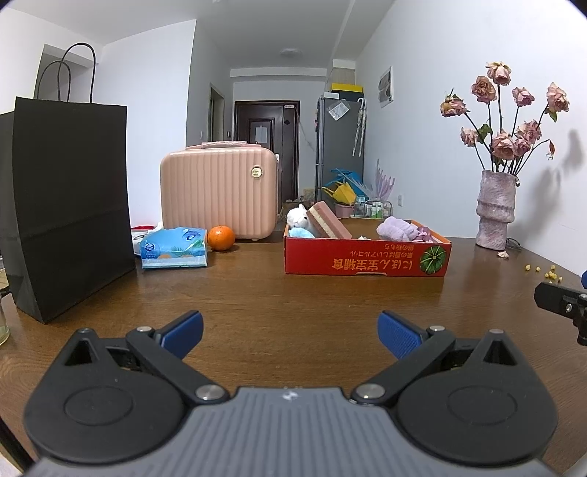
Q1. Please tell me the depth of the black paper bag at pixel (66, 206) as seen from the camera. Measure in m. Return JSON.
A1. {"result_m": 0.312}

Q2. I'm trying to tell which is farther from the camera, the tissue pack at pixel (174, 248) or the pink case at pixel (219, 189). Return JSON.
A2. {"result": "pink case"}

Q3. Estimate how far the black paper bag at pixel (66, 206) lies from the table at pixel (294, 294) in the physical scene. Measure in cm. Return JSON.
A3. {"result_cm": 39.3}

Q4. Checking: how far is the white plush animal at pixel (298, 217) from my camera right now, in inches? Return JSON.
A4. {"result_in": 21.4}

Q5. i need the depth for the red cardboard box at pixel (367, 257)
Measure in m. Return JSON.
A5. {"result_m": 0.488}

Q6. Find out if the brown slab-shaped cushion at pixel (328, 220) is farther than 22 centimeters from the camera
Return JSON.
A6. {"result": true}

